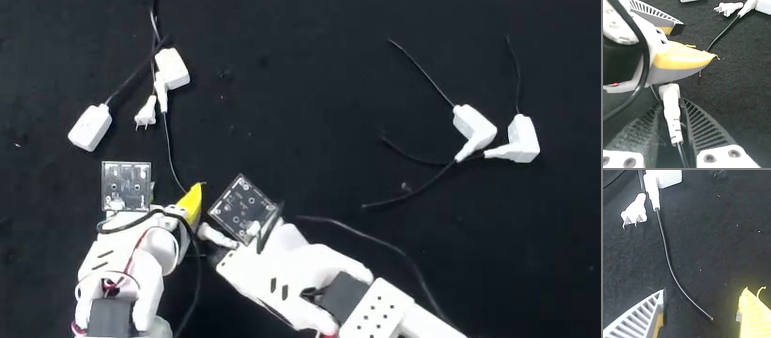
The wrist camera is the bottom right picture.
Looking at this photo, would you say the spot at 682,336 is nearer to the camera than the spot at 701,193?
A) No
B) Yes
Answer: B
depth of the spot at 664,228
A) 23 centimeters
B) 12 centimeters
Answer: A
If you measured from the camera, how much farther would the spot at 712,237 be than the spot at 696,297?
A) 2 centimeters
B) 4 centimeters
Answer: B
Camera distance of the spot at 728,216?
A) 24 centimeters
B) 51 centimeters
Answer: A
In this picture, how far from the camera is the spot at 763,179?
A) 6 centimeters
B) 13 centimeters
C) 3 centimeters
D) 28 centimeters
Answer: D
